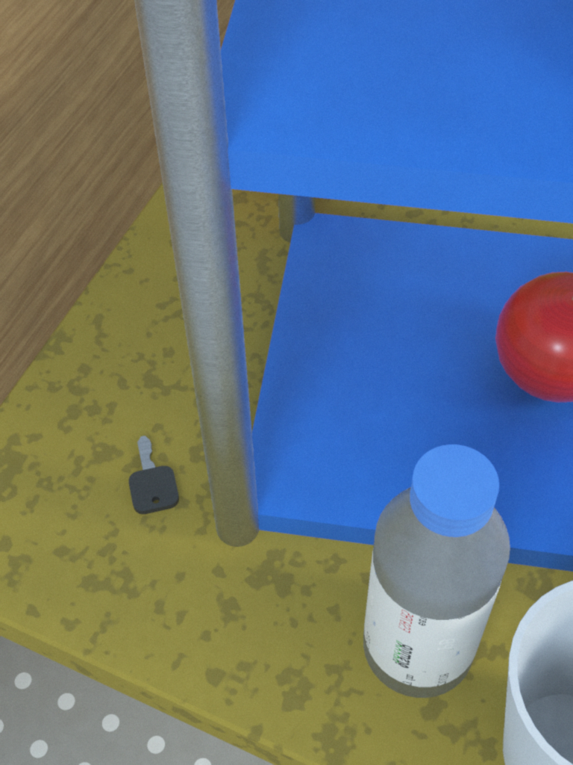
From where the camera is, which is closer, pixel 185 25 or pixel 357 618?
pixel 185 25

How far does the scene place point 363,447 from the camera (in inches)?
21.38

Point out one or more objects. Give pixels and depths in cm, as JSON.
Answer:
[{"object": "bottle", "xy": [435, 573], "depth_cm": 39.2}]

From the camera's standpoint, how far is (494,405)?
1.824 ft

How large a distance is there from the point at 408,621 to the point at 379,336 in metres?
0.200

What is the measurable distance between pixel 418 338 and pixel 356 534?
0.119 m

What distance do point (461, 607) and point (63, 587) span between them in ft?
0.687

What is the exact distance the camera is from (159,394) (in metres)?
0.583

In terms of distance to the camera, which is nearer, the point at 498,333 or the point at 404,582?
the point at 404,582

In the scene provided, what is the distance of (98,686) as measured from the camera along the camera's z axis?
1.271 metres

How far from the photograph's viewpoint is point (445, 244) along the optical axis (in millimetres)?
619

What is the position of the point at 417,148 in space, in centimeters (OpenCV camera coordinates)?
(4.0, -7.1, 32.6)

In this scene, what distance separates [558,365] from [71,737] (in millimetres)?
915

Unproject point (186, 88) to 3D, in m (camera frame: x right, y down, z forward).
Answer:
(-0.027, -0.081, 0.296)

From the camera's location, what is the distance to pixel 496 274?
1.986 feet

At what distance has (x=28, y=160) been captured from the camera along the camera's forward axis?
1003 millimetres

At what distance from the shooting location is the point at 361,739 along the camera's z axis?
0.477m

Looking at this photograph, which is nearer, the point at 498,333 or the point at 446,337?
the point at 498,333
